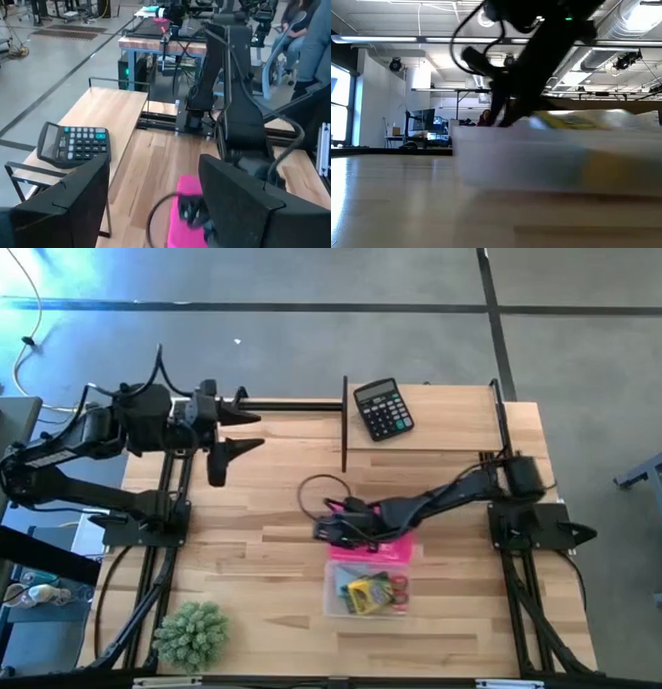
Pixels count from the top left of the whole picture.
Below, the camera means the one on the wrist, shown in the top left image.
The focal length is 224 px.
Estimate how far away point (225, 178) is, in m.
0.081
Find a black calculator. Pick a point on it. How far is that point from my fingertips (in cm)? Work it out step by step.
Where the fingertips would meet: at (159, 165), depth ~ 11.0 cm
Black calculator: at (74, 143), depth ~ 48.6 cm
Ahead = object depth - fingertip depth = 48.6 - 11.0 = 37.6 cm
Right of the fingertips ~ -14.9 cm
Down from the fingertips ~ 1.9 cm
Total distance = sqrt(ahead**2 + right**2 + down**2) = sqrt(37.6**2 + (-14.9)**2 + 1.9**2) = 40.5 cm
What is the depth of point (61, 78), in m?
3.349
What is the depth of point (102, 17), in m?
5.798
